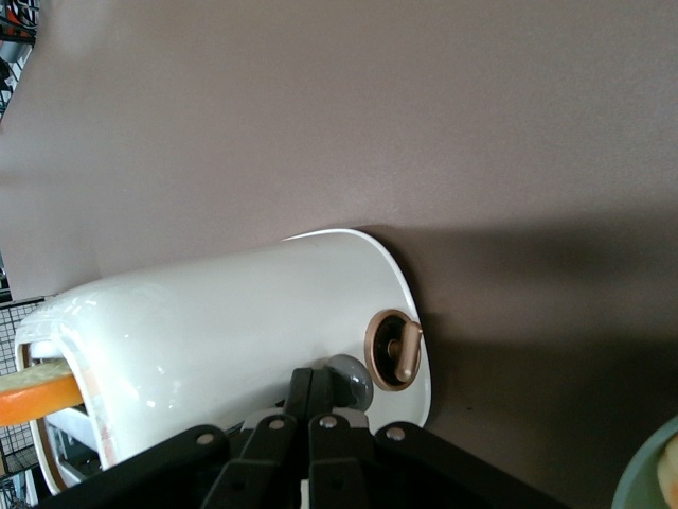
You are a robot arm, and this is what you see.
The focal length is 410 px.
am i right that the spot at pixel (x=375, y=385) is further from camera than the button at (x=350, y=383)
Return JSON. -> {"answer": true}
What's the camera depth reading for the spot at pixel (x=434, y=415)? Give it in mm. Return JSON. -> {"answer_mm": 242}
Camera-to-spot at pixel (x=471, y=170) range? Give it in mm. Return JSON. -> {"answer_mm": 205}
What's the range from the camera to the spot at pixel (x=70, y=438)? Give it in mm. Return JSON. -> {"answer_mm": 242}
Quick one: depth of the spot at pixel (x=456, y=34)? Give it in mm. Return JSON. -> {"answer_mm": 200}
